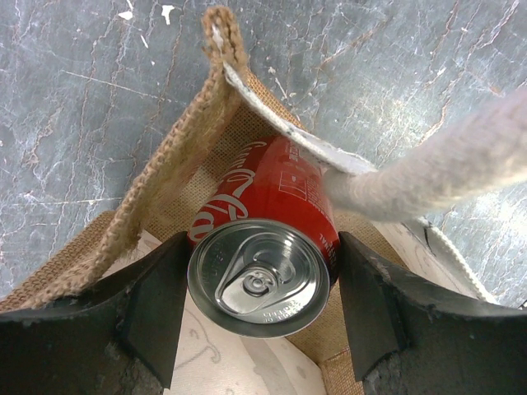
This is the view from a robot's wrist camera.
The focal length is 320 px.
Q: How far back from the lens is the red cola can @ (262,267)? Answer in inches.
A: 4.6in
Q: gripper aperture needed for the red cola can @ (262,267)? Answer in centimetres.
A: 5.9cm
